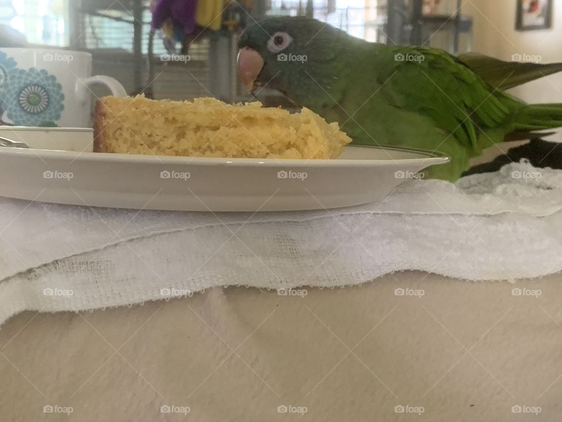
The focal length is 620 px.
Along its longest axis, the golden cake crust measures 109 mm.
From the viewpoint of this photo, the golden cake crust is 262 mm away.
